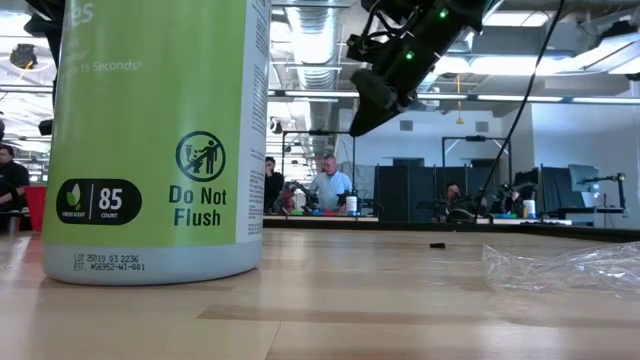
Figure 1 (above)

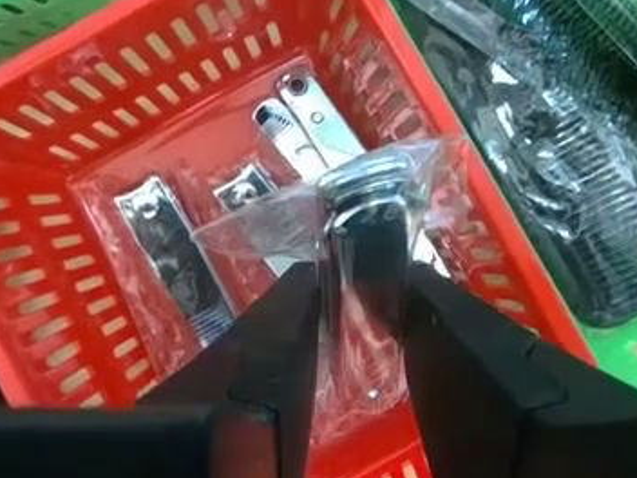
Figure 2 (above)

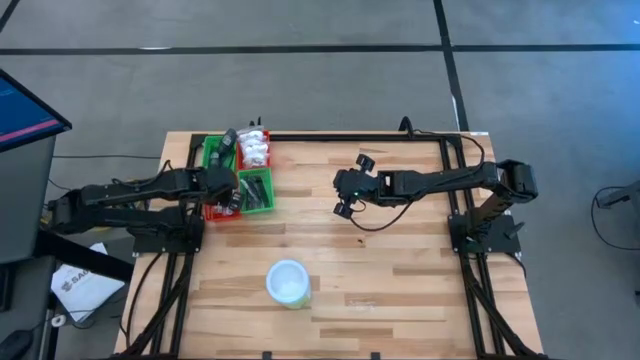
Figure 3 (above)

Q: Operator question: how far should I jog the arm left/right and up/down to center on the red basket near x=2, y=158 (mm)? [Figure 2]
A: Adjust 92 millimeters left and 8 millimeters up.
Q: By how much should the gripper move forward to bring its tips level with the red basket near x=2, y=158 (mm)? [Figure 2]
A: 50 millimeters.
